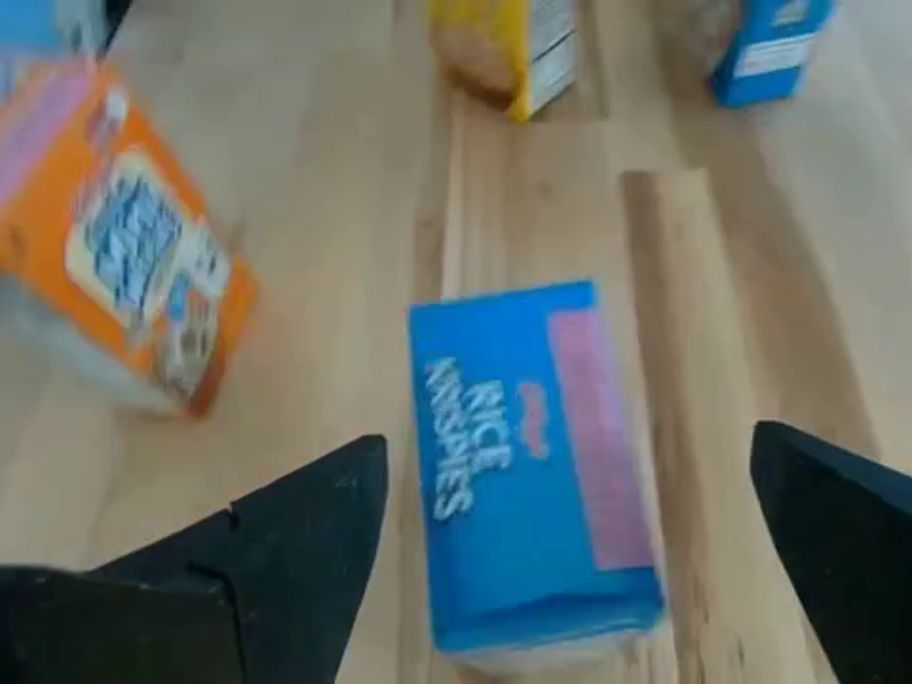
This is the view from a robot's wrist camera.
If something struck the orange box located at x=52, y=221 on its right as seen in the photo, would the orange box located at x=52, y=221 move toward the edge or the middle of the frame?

the edge

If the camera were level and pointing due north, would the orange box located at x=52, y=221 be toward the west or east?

west

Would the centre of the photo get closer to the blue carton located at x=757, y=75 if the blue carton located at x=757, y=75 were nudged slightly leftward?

yes

